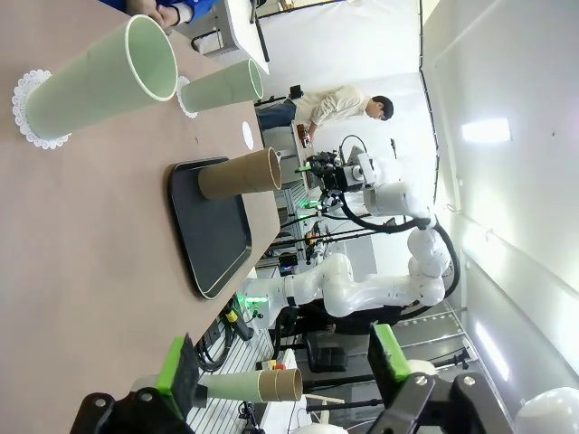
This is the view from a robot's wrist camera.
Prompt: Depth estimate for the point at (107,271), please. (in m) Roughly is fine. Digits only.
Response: 0.36

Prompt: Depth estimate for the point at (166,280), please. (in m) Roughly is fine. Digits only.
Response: 0.49

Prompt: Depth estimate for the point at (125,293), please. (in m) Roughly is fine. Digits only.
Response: 0.38

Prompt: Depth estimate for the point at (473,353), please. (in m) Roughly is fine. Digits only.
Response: 3.66

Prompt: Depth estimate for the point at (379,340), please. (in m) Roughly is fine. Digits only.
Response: 0.13

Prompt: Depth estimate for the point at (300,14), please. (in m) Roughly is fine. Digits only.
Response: 2.73

